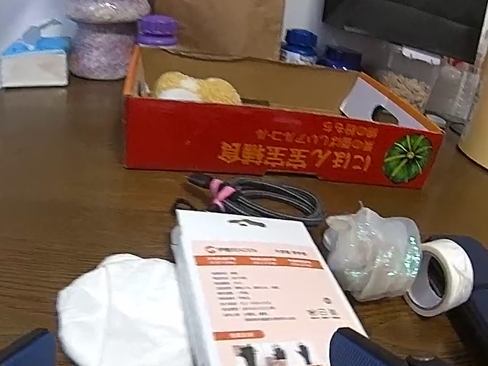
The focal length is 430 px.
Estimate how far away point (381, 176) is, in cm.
42.3
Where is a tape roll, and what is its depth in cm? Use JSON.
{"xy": [450, 287], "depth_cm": 24.0}
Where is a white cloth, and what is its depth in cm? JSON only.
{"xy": [121, 313], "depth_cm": 23.2}
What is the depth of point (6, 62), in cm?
55.9
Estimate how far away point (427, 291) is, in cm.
27.1
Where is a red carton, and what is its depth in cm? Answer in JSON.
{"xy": [303, 118], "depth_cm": 37.6}
